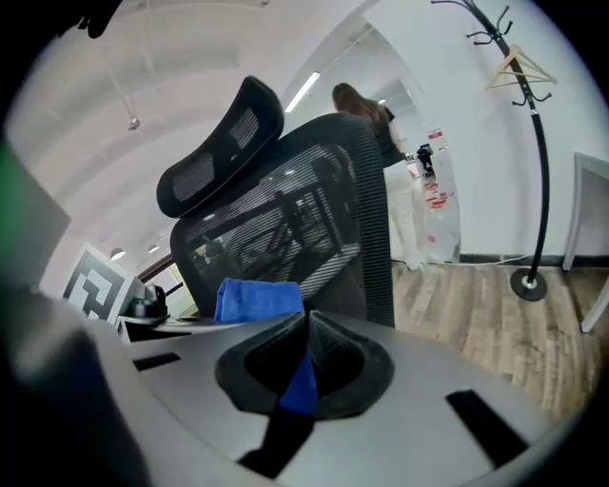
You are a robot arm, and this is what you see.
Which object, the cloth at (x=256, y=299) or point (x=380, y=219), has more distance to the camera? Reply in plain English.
That would be point (x=380, y=219).
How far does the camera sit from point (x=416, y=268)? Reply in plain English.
Approximately 42.8 inches.
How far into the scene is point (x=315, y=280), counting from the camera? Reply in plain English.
9.1 inches from the camera.
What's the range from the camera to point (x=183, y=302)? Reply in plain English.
The depth is 18.9 inches.
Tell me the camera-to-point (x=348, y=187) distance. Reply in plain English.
Point (x=348, y=187) sits about 7.2 inches away.
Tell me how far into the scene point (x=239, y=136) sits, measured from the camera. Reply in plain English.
I'd estimate 7.7 inches.
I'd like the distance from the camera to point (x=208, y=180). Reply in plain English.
Around 9.5 inches.
